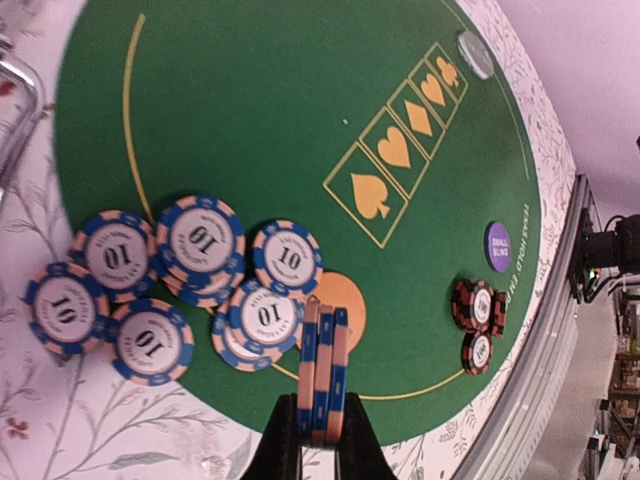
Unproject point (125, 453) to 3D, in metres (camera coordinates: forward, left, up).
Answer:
(0.120, 0.090, -0.102)

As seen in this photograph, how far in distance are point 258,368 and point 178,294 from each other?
0.174 ft

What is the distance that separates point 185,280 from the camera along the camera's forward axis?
13.7cm

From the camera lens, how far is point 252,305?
15.5cm

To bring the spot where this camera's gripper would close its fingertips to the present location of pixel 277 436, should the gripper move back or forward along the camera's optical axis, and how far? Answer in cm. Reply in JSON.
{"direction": "back", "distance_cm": 2.5}

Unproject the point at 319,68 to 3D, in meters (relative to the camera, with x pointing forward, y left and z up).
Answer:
(0.204, -0.002, 0.108)

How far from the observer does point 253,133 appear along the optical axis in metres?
0.174

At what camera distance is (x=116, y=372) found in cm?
12.5

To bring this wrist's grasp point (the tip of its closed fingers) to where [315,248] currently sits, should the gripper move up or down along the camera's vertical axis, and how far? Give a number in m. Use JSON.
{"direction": "up", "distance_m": 0.045}

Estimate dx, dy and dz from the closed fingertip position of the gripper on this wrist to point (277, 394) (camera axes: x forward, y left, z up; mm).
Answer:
(69, 21, -30)

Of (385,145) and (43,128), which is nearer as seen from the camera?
(43,128)

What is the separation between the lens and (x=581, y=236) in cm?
45.5

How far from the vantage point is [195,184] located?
155mm

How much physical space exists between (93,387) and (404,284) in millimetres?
189

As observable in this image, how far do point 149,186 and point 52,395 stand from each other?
10.7 centimetres

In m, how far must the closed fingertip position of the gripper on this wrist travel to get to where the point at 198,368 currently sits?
0.076

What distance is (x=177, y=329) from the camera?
0.139m

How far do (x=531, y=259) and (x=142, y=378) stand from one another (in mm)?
383

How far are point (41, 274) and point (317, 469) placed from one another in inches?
7.04

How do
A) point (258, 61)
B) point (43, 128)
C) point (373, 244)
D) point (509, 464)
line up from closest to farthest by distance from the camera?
point (43, 128), point (258, 61), point (373, 244), point (509, 464)

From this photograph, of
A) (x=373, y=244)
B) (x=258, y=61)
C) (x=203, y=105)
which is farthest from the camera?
(x=373, y=244)

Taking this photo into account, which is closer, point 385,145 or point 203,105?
point 203,105

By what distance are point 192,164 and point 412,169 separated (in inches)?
6.05

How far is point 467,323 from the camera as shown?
9.18 inches

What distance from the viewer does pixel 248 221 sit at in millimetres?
167

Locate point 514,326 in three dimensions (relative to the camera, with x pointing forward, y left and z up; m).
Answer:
(0.299, -0.201, -0.093)
